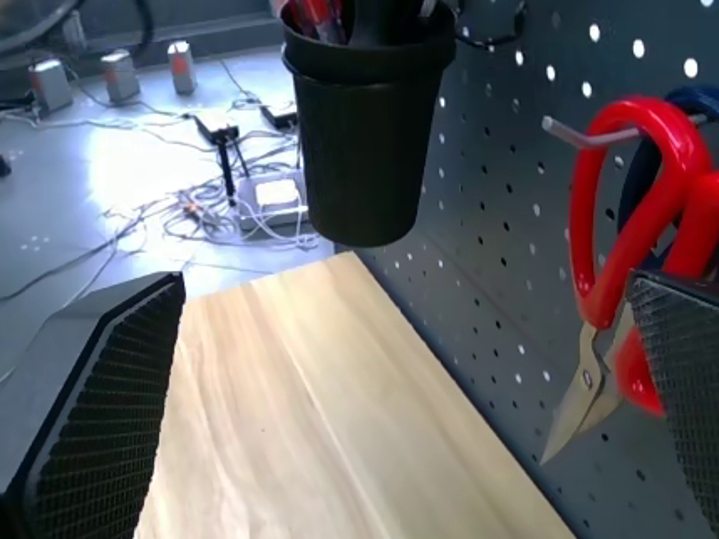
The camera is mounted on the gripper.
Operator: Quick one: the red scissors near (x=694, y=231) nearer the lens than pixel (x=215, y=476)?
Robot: Yes
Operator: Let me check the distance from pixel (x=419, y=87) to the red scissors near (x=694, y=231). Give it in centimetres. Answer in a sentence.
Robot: That's roughly 15.0 centimeters.
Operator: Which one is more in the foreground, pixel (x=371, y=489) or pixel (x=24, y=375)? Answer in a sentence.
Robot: The nearer one is pixel (x=24, y=375).
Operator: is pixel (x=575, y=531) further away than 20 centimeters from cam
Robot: Yes
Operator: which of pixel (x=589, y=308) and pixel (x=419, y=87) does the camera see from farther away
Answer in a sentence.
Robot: Pixel (x=419, y=87) is the farther one.
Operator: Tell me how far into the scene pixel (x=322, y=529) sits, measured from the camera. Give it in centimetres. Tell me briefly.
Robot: Depth: 40.3 centimeters.
